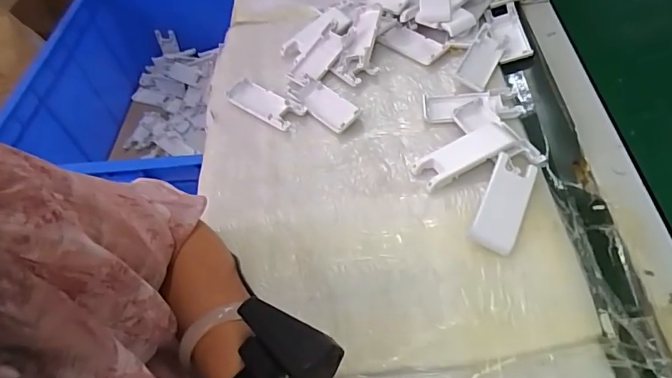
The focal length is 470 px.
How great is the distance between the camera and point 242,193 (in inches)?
19.35

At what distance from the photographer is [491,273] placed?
1.317 ft

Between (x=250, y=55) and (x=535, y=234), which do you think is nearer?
(x=535, y=234)

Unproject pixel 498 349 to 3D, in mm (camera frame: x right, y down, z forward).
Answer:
(128, 127, 368)

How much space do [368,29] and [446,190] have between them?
26.4cm

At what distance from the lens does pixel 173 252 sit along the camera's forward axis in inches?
13.85

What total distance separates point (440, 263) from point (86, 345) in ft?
0.928

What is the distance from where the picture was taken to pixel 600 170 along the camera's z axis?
1.521ft

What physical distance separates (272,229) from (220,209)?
6.4 cm

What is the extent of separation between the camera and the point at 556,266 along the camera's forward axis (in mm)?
397

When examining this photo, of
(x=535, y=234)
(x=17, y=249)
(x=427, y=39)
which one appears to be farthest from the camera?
(x=427, y=39)

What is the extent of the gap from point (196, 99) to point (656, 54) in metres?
0.809

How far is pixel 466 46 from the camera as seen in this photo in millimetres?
577

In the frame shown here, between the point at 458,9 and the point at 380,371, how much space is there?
0.458 metres

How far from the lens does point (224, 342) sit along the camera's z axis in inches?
12.75

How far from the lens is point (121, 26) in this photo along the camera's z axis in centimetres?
99.6

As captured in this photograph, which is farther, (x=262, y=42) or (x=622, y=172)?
(x=262, y=42)

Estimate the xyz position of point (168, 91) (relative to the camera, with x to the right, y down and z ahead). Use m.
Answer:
(-0.373, -0.218, 1.037)

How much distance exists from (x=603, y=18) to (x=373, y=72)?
32.8 centimetres

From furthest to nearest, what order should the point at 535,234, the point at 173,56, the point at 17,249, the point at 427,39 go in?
the point at 173,56 → the point at 427,39 → the point at 535,234 → the point at 17,249

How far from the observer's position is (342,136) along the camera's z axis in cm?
52.8

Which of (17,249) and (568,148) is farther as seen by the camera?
(568,148)

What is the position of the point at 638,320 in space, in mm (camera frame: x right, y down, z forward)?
(241, 105, 371)
